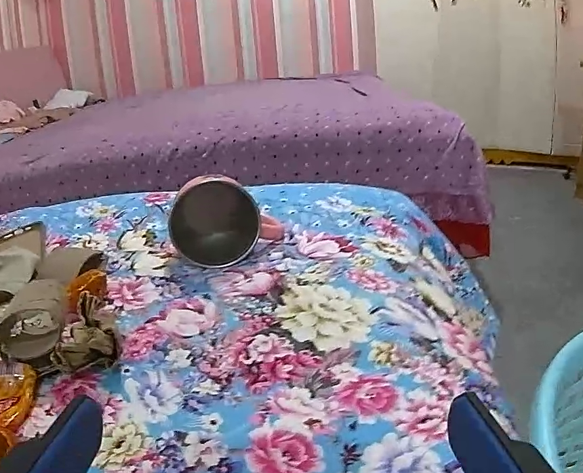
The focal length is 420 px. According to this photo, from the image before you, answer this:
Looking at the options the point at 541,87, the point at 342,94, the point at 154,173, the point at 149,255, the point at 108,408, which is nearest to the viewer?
the point at 108,408

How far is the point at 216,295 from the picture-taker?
319 mm

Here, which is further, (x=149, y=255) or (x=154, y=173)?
(x=154, y=173)

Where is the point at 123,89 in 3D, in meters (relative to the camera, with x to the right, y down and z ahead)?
(-1.234, -1.126, 2.829)

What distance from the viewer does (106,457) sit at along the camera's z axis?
0.604 ft

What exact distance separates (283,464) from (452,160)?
38.14 inches

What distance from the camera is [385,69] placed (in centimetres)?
220.7

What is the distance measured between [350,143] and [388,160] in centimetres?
10.6

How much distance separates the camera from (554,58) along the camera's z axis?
209.2cm

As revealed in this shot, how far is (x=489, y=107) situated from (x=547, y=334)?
1.734 m

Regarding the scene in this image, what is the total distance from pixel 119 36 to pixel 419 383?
10.442 feet

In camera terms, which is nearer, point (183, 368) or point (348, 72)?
point (183, 368)

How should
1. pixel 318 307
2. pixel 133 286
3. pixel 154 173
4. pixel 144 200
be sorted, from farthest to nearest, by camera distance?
pixel 154 173
pixel 144 200
pixel 133 286
pixel 318 307

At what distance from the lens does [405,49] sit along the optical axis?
2.153 m

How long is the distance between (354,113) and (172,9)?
2221 millimetres

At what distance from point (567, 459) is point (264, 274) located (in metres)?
0.323

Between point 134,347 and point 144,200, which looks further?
point 144,200

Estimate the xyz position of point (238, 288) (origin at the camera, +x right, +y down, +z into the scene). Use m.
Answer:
(-0.041, 0.040, 0.323)

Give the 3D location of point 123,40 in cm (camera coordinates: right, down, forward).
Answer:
(-120.2, -147.5, 266.7)

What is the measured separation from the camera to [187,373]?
245 mm

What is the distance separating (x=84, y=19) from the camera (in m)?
2.571

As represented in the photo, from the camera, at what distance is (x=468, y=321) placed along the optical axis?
1.269 feet

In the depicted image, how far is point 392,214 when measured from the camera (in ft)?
1.388
